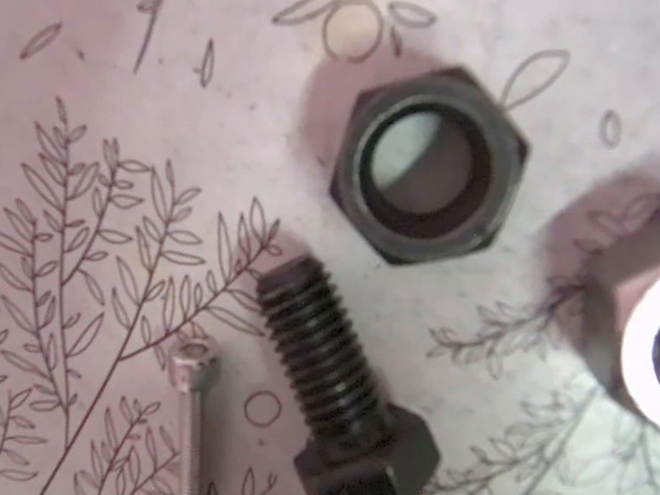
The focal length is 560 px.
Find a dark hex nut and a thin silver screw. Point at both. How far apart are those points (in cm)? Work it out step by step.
Dark hex nut: pixel (449, 232), depth: about 6.4 cm
Thin silver screw: pixel (194, 357), depth: about 8.4 cm
Offset across the image: about 3.6 cm
Depth offset = 8.4 - 6.4 = 2.0 cm
Straight-line distance = sqrt(offset across the image^2 + depth offset^2) = sqrt(3.6^2 + 2.0^2) = 4.1 cm
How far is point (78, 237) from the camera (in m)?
0.088
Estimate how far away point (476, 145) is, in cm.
6.5
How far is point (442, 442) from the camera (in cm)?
8.2
